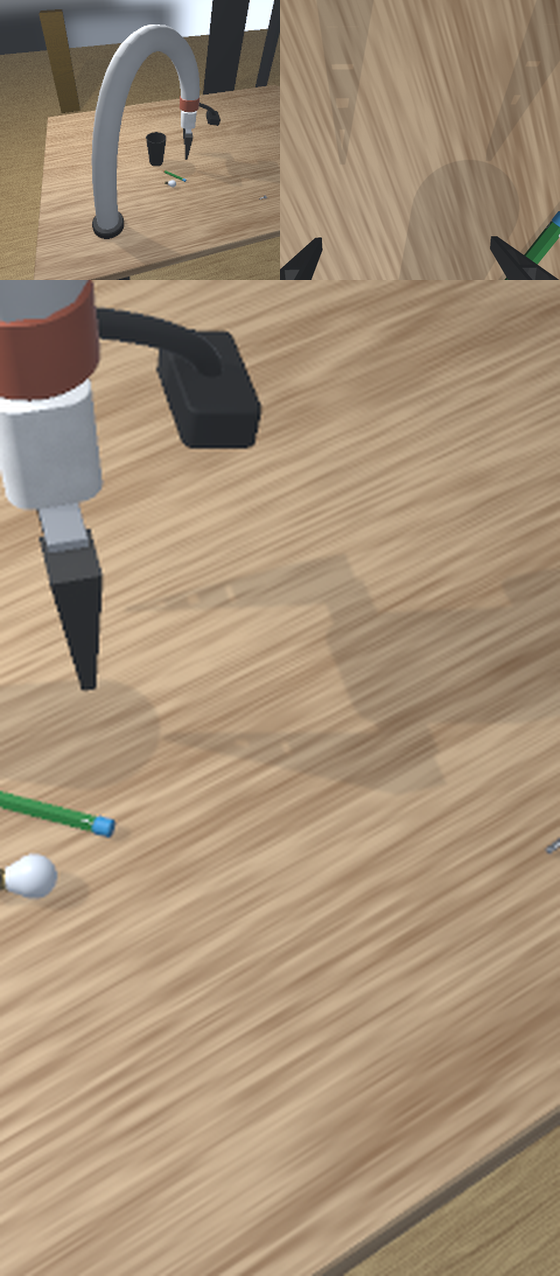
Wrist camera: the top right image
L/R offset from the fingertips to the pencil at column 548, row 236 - 4.1 in to the right
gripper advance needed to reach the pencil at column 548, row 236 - 1.3 in
